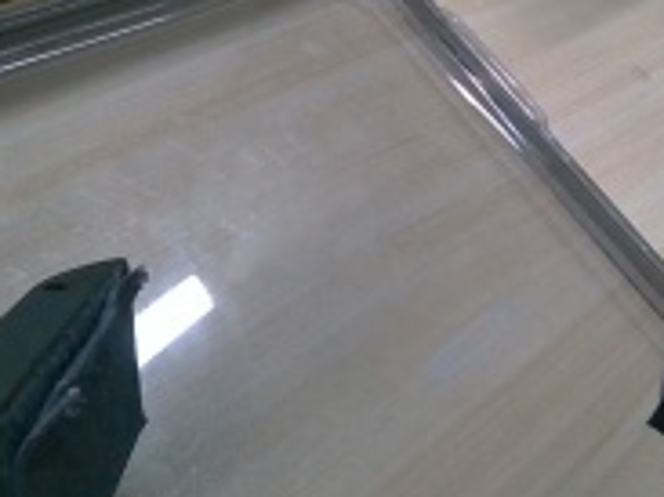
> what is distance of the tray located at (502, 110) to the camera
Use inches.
8.0 inches
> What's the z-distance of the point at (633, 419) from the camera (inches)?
6.7 inches
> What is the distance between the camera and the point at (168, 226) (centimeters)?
15.4 centimeters
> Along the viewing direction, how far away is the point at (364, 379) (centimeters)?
15.3 centimeters
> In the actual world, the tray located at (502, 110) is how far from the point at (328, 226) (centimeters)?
6.5 centimeters
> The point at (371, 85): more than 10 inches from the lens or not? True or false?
false
